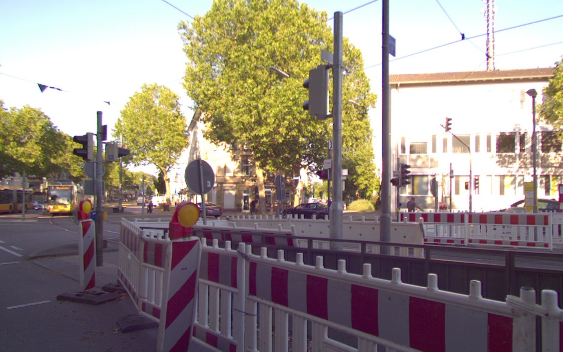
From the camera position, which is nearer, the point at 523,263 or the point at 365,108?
the point at 523,263

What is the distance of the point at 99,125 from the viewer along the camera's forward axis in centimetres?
917

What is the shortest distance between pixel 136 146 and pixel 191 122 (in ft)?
35.5

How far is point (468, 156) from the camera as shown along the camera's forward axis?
3627 cm

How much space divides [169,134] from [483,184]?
40.5 metres

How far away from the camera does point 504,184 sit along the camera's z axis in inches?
1410

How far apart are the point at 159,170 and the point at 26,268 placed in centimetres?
5936

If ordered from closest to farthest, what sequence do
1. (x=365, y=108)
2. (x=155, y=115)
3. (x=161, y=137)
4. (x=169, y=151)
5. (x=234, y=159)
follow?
1. (x=365, y=108)
2. (x=234, y=159)
3. (x=169, y=151)
4. (x=161, y=137)
5. (x=155, y=115)

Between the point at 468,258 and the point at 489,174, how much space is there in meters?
28.9

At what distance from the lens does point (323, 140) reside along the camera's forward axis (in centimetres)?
4489

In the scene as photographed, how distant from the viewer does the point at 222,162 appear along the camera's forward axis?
54008mm

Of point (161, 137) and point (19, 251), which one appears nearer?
point (19, 251)

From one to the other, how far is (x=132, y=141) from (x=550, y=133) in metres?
54.1

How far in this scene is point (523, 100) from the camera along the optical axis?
37.0m

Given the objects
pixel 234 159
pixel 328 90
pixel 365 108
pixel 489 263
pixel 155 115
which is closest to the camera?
pixel 328 90

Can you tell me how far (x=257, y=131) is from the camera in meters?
35.6

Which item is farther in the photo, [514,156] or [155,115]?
[155,115]

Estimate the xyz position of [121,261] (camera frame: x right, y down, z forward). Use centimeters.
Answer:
(-370, 194, 956)

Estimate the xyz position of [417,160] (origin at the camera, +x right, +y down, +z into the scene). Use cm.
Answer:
(1261, -137, 3721)

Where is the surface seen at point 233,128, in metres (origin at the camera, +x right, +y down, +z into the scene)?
(-4.96, -4.67, 42.44)

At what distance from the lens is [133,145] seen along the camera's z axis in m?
60.6

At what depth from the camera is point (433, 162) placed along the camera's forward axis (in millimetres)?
36897

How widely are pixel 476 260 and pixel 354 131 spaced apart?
36954 millimetres
